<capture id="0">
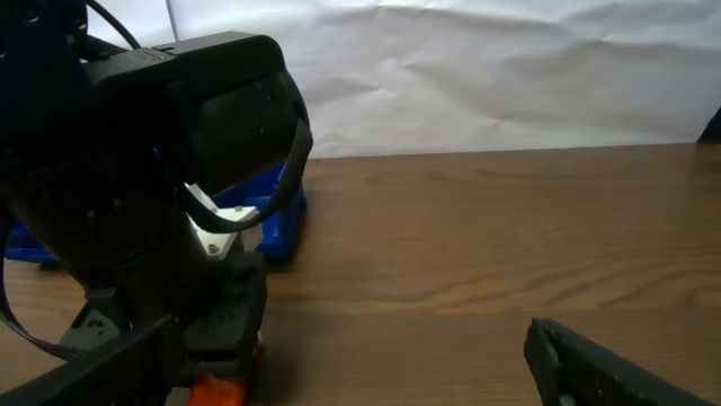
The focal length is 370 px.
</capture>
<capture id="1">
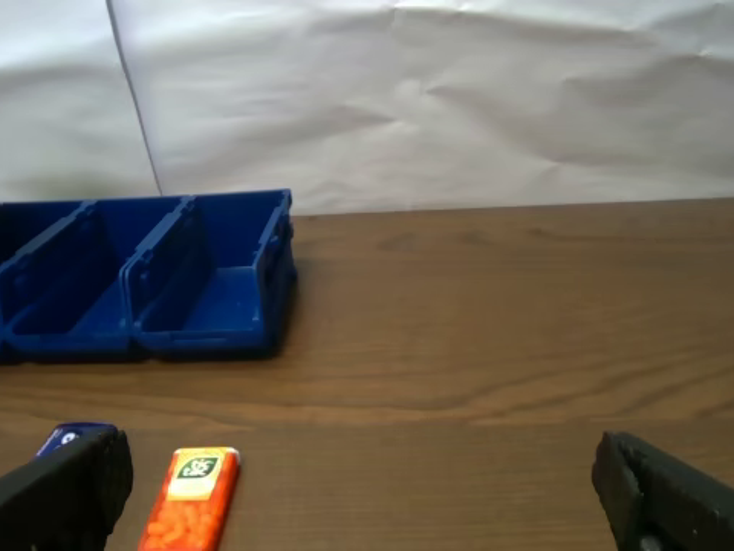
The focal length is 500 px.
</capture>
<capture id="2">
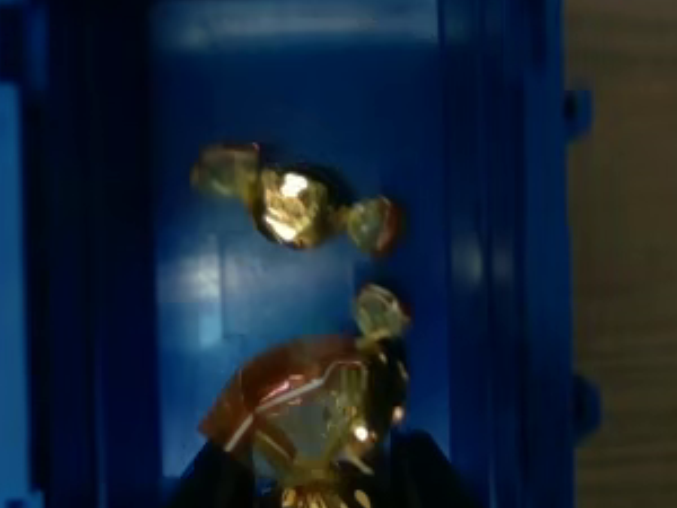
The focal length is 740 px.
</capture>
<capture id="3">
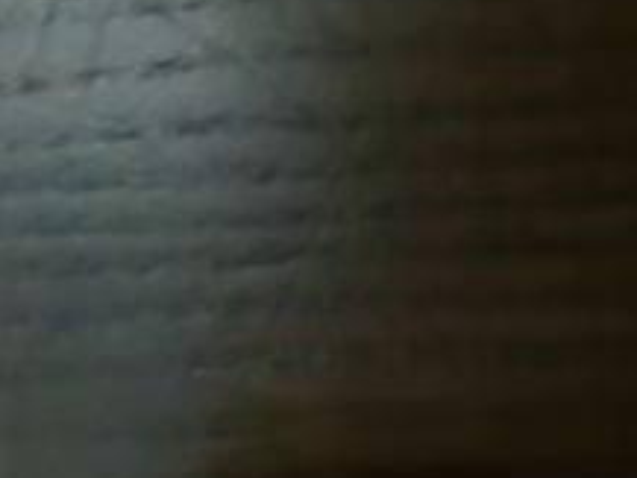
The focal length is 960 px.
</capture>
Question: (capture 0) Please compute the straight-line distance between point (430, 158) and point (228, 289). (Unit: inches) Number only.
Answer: 17.3

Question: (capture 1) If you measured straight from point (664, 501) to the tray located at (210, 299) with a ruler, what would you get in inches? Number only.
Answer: 16.7

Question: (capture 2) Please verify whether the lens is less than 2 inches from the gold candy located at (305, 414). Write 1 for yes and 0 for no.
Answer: 0

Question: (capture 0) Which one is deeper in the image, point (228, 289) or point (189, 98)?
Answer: point (228, 289)

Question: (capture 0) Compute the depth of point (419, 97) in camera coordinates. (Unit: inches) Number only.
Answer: 21.7

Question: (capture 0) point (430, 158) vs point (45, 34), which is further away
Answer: point (430, 158)

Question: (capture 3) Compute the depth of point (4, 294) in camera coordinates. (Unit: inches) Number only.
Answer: 3.4

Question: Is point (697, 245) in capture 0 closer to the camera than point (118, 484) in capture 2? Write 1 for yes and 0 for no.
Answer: 0

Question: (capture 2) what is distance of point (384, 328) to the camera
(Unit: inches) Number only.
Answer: 7.9

